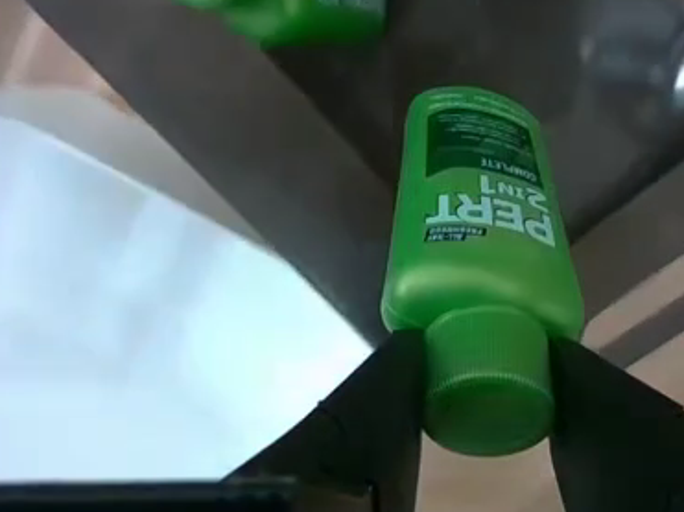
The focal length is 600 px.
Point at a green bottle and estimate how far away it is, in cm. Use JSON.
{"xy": [482, 279], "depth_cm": 10.3}
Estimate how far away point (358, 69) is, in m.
0.222
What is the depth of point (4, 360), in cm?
22.1
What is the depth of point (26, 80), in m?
0.242
